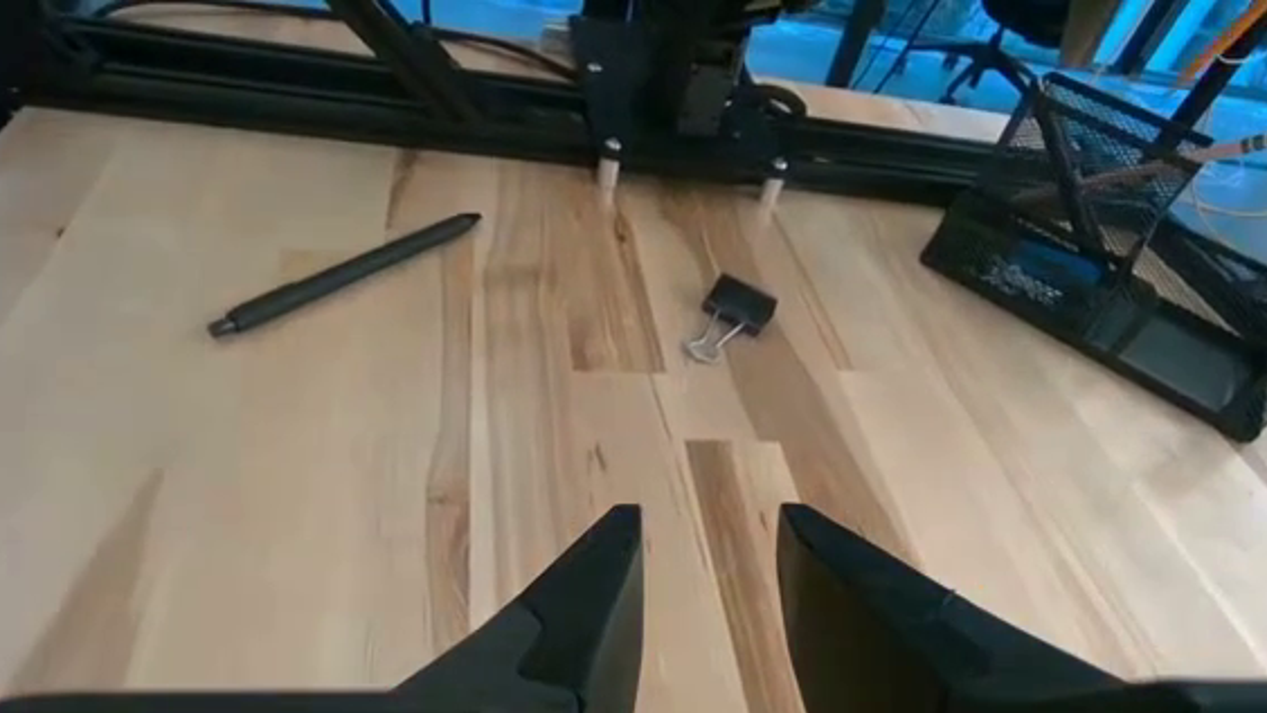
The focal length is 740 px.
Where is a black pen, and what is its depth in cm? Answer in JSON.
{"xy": [345, 275], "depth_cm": 32.5}
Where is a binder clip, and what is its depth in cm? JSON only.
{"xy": [732, 313], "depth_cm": 36.4}
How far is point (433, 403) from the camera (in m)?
0.29
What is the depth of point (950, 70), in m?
3.18
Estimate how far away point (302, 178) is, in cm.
37.7
